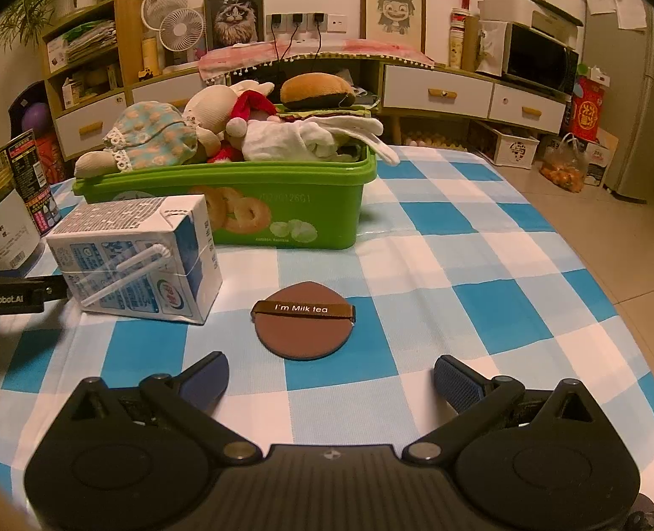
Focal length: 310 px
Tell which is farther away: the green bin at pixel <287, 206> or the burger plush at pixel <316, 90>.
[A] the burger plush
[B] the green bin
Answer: A
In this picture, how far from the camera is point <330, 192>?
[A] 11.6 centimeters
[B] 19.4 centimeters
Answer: B
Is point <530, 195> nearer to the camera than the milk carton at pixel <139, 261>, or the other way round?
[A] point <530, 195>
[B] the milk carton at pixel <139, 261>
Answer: B
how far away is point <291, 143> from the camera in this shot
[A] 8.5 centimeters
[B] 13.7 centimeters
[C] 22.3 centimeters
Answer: C
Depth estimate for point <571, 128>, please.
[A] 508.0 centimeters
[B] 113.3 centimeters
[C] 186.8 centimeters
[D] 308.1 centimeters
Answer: B
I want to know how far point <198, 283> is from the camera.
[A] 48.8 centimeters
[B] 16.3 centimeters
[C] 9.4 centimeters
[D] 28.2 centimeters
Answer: B
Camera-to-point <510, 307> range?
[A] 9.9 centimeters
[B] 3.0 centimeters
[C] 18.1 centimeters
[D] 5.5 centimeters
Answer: C
